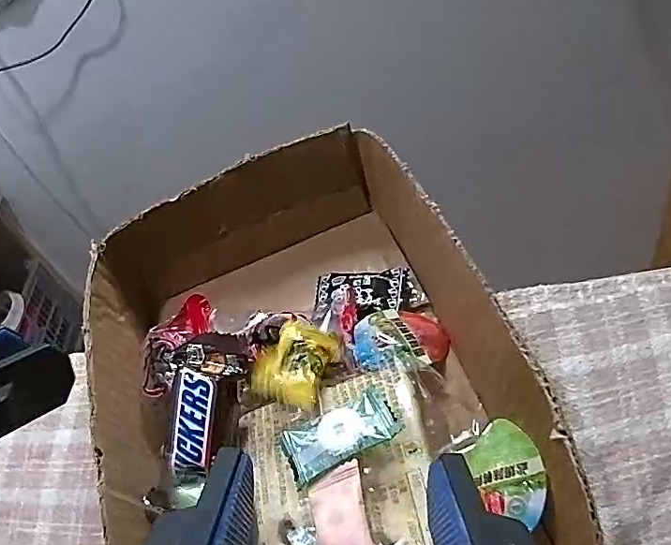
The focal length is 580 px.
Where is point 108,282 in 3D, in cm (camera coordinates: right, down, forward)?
(-12.6, 0.4, 30.4)

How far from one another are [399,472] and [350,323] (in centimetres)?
9.4

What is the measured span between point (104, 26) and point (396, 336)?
524mm

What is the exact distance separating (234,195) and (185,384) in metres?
0.125

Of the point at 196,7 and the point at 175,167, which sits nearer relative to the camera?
the point at 196,7

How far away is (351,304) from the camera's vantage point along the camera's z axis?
0.291 m

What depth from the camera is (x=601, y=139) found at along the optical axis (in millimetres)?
697

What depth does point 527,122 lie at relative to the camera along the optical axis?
682 millimetres

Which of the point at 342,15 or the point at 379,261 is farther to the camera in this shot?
the point at 342,15

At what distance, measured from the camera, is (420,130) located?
0.696m

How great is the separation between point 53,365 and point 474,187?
691mm

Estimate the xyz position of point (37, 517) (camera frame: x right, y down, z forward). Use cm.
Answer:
(-17.3, 13.8, 28.0)

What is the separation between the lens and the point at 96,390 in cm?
24.6

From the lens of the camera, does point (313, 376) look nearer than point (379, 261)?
Yes

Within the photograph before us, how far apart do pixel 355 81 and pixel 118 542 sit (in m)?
0.561

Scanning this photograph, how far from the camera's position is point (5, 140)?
2.249ft

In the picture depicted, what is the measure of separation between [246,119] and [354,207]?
0.386 m

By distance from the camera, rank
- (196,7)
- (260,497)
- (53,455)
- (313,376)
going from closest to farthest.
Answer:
(260,497) → (313,376) → (53,455) → (196,7)

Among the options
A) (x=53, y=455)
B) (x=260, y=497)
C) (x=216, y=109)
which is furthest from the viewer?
(x=216, y=109)

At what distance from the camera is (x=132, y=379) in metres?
0.282

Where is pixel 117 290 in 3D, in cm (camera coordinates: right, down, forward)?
(-12.3, 0.9, 31.0)

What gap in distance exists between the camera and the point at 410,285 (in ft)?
0.980

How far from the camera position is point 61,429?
1.030 ft
